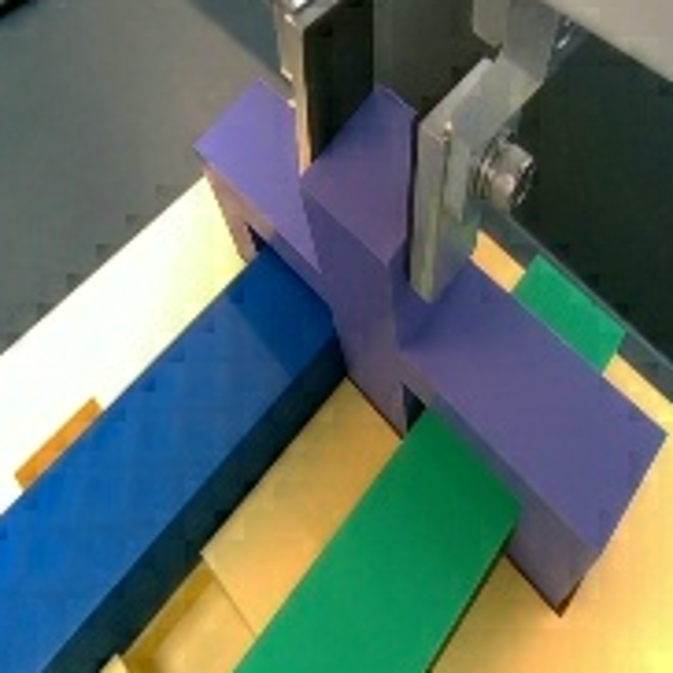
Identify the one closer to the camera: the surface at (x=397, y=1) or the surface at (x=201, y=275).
surface at (x=201, y=275)

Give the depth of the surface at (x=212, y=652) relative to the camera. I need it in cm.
20

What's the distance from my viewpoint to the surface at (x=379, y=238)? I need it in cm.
14

